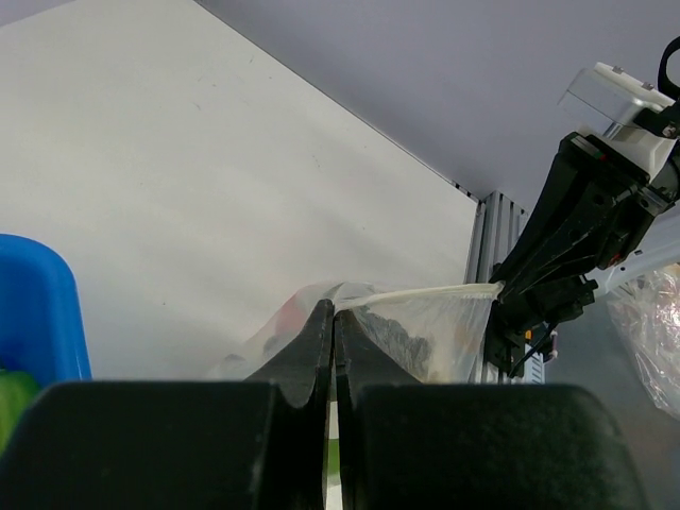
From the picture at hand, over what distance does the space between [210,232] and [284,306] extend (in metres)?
0.12

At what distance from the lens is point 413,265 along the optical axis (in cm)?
62.8

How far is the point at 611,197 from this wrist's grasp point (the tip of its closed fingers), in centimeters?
22.1

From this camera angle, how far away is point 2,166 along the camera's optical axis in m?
0.41

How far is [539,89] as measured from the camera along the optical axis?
2.335ft

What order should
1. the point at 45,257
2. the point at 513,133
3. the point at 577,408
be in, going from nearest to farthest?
the point at 577,408, the point at 45,257, the point at 513,133

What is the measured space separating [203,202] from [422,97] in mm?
491

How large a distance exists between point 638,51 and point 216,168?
0.66 m

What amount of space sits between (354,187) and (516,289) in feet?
1.21

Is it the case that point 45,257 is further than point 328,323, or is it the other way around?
point 45,257

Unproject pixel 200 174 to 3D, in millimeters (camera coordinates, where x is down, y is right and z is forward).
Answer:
(-106, -179, 523)

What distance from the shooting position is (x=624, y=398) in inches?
27.97

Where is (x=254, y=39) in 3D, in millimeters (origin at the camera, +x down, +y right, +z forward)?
(-432, -172, 811)

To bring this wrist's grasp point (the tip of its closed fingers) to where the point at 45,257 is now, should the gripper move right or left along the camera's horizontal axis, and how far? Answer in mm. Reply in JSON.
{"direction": "left", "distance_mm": 194}

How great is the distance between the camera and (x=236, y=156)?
22.41 inches

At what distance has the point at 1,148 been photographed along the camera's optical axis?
0.42 meters

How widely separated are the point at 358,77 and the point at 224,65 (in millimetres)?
264

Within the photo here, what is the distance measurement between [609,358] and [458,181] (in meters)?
0.45

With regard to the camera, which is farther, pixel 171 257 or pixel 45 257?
pixel 171 257

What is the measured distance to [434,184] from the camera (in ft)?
2.53

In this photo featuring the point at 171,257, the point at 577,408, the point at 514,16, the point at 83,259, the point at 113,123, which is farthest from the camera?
the point at 514,16

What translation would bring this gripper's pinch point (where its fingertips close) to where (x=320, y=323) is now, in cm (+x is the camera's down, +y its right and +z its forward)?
(-0.1, -0.4, -3.1)

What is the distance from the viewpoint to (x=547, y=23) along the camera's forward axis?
0.64 m

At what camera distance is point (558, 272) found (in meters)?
0.33

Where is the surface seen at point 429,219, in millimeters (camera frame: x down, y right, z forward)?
(-67, 150, 707)

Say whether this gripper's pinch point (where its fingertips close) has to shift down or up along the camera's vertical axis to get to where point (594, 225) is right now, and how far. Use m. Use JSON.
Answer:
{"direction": "up", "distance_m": 0.042}

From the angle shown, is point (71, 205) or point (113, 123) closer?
point (71, 205)
